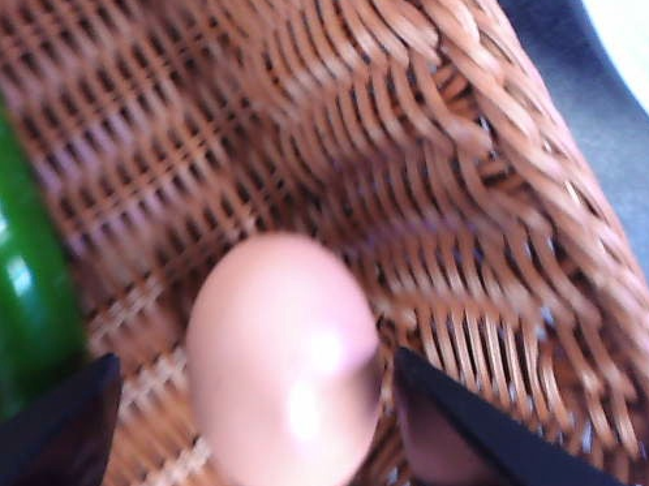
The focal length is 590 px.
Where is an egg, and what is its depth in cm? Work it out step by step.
Location: (282, 340)
Edges: (189, 382), (380, 362)
Size in pixels = sqrt((380 - 189)^2 + (382 - 362)^2) = 192 px
Actual size: about 4.3 cm
Depth = focal length * actual size / size in pixels = 590 * 4.3 / 192 = 13.2 cm
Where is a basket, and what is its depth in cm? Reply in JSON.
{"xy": [215, 77], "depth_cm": 15.4}
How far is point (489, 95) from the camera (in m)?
0.110
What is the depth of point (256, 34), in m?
0.146
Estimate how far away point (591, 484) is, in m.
0.076
